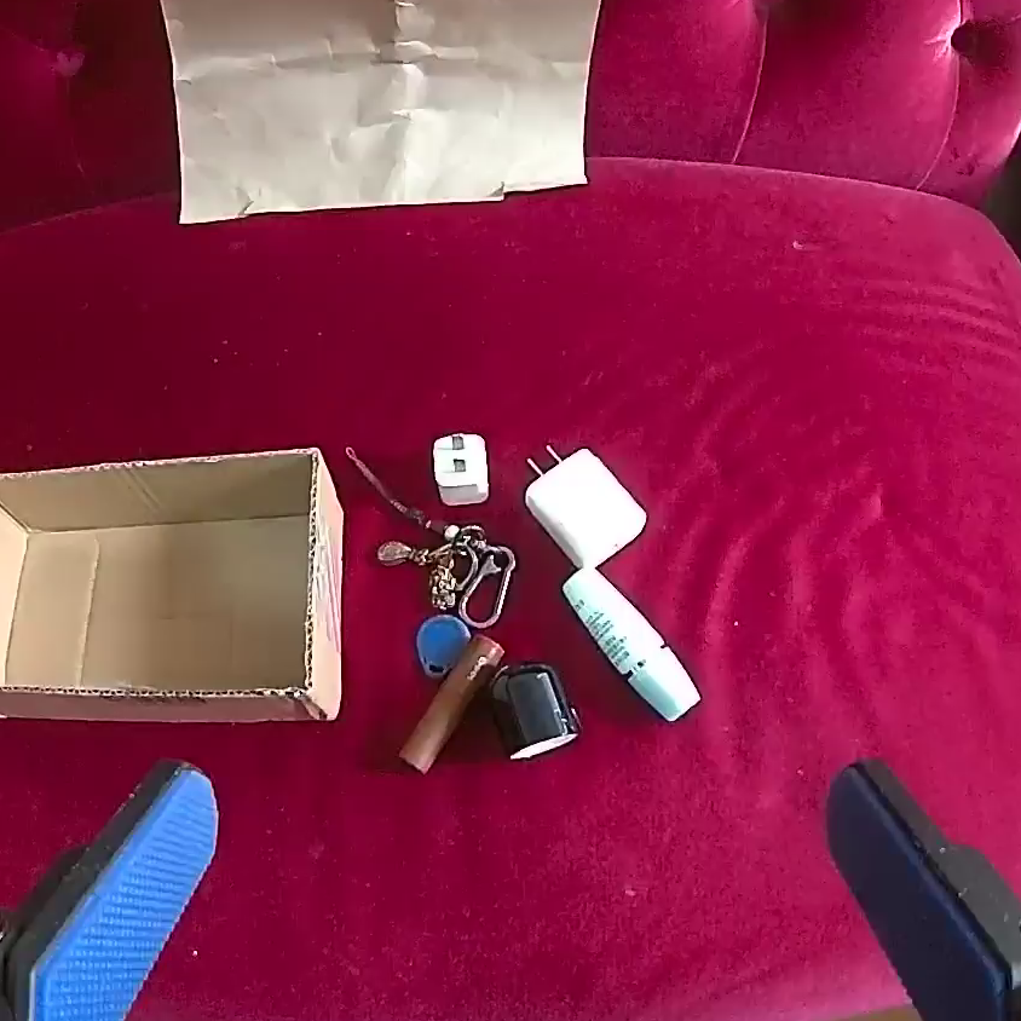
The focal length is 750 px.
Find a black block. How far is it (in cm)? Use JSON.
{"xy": [532, 709], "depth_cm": 32.8}
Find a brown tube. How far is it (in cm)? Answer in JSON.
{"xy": [450, 699], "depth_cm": 34.8}
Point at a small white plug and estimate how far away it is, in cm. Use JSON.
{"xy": [461, 467], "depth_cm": 37.3}
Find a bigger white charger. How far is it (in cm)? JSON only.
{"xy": [584, 506], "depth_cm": 37.3}
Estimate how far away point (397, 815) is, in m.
0.338
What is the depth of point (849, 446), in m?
0.423
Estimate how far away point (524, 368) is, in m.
0.431
